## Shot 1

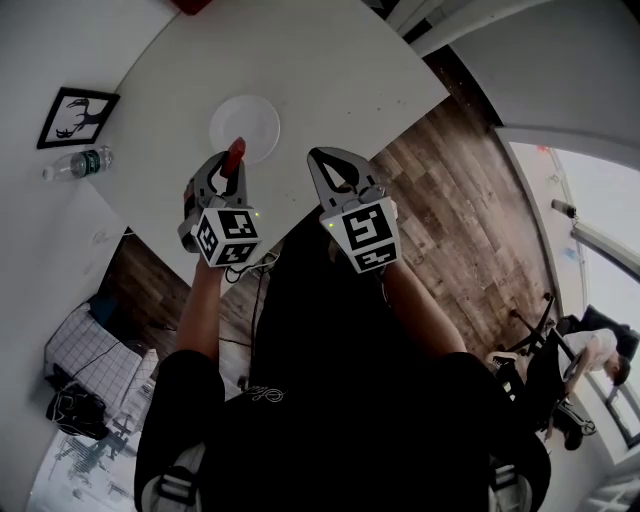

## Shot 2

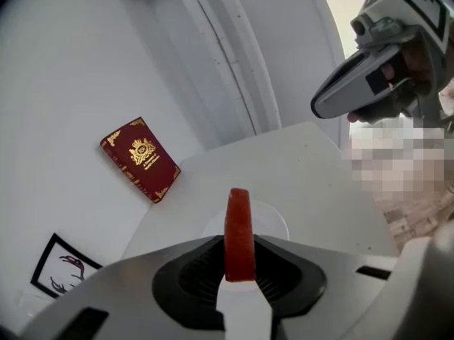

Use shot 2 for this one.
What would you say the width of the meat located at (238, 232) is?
I'd estimate 2.0 cm.
